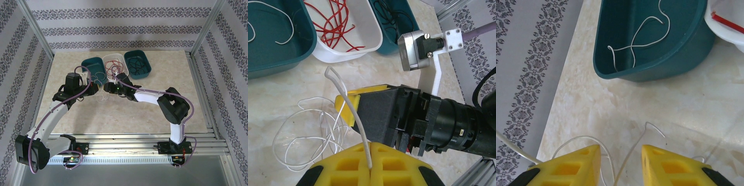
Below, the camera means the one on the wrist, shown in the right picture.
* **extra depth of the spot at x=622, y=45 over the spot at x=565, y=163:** 0.198 m
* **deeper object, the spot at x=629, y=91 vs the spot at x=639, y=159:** The spot at x=629, y=91
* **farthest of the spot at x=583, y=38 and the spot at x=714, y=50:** The spot at x=583, y=38
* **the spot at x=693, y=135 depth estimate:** 0.169 m
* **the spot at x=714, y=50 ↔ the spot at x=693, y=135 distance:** 0.099 m
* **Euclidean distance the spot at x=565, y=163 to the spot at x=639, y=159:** 0.165 m
